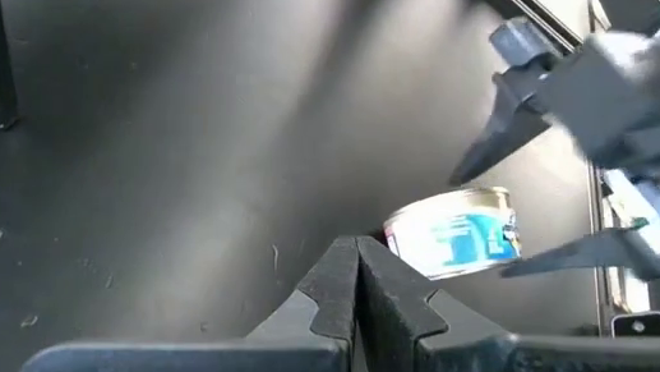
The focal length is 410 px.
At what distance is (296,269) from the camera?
257mm

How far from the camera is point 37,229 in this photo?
7.75 inches

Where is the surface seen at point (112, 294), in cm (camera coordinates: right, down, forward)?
(-10.8, 5.4, 20.2)

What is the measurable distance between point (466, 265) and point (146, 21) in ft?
0.851

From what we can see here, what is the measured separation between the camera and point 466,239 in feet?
0.738

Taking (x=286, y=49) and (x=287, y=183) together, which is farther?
(x=286, y=49)

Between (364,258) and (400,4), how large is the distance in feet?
1.413

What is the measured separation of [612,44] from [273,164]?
195mm

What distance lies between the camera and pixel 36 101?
0.221 meters

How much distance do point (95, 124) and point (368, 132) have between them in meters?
0.199

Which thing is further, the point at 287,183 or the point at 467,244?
the point at 287,183

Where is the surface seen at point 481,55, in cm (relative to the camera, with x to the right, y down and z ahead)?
(18.2, -15.6, 49.9)

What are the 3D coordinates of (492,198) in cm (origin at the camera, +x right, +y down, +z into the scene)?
(9.1, 0.7, 23.3)

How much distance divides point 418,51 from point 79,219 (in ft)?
1.151

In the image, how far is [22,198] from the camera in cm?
19.9

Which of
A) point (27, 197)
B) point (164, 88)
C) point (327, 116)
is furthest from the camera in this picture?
point (327, 116)

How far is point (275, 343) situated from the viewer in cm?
3.5

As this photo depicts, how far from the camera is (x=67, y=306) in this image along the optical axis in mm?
190

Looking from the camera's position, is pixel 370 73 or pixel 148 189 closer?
pixel 148 189

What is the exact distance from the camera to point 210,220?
24.2cm

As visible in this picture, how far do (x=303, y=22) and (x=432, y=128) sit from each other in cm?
15.1

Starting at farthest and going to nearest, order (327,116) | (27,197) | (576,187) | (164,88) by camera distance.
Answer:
(576,187) → (327,116) → (164,88) → (27,197)

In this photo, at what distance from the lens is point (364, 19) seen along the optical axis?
0.409 metres
